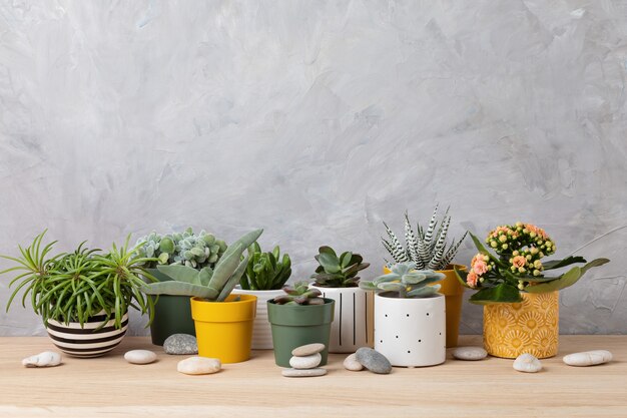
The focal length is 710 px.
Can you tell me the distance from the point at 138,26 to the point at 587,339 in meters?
1.11

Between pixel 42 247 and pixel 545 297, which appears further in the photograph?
pixel 42 247

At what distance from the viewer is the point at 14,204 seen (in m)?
1.48

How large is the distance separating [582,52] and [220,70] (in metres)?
0.74

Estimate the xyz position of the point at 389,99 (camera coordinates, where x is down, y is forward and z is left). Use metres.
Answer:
(-0.23, 1.45, -0.16)

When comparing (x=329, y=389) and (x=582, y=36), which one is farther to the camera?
(x=582, y=36)

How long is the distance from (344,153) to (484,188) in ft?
0.98

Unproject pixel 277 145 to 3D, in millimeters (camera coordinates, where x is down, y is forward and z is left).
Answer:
(-131, 1463, 74)

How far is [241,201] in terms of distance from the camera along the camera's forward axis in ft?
4.83

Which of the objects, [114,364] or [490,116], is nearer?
[114,364]

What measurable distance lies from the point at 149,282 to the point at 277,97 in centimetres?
45

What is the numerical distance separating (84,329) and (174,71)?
0.56 meters

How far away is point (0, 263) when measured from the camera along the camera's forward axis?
4.88 ft

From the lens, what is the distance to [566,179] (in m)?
1.45

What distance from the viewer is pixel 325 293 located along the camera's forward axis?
128 cm

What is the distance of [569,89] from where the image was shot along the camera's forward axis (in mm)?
1443

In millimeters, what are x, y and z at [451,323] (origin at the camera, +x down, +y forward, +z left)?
(215, 1329, -260)

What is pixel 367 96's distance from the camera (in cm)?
146

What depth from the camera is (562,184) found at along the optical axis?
1.45m

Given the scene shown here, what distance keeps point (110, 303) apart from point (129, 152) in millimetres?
376

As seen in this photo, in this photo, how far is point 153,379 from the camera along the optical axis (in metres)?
1.12
